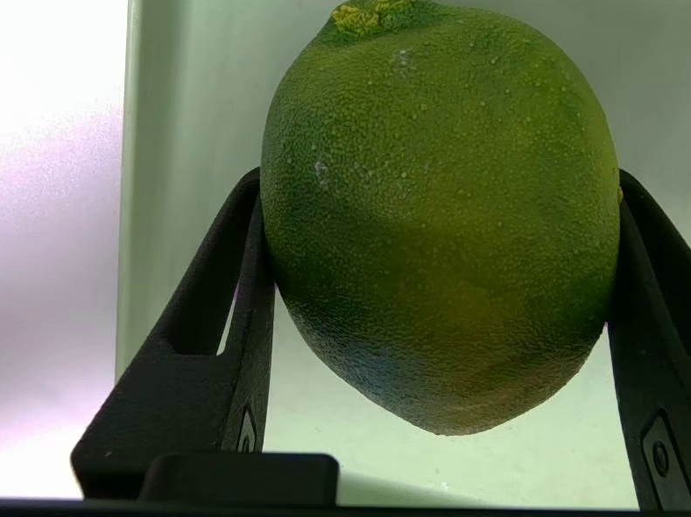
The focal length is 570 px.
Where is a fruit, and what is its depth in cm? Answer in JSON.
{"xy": [441, 168], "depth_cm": 8.5}
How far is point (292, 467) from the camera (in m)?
0.062
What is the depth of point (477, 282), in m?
0.086
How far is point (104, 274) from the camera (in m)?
0.165
